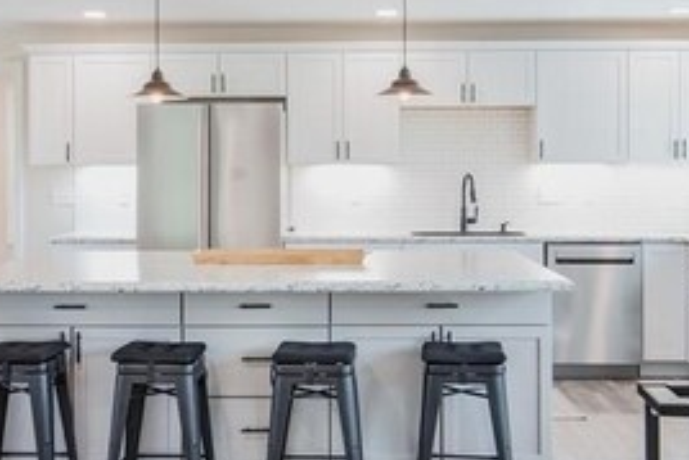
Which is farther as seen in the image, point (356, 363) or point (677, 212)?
point (677, 212)

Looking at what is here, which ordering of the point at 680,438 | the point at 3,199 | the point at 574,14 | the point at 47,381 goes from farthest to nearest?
the point at 3,199
the point at 574,14
the point at 680,438
the point at 47,381

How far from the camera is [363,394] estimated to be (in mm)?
4054

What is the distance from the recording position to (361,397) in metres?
4.05

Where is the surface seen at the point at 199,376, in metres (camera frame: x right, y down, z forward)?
(-0.60, 0.60, 3.91)

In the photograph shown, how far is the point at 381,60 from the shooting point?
6.60 m

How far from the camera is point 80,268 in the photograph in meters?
4.35

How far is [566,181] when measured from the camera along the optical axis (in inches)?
272

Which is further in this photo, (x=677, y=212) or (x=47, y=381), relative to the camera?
(x=677, y=212)

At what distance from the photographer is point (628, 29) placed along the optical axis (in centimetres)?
684

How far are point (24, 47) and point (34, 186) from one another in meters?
1.03

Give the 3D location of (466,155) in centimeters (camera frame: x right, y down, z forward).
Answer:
(90, -56, 691)

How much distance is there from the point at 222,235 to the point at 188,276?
2359 millimetres

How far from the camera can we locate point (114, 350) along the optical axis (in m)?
4.07

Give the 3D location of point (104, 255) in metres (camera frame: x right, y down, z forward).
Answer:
(-1.28, 0.13, 5.00)

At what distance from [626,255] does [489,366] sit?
291cm

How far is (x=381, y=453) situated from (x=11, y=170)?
13.9 feet

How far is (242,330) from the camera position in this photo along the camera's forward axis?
4079 mm

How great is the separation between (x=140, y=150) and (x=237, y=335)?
2832 mm

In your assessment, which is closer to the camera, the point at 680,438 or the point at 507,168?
the point at 680,438

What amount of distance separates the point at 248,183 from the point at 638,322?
2.78 metres

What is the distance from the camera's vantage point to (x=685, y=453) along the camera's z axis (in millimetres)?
4772

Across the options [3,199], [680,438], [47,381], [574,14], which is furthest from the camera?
[3,199]
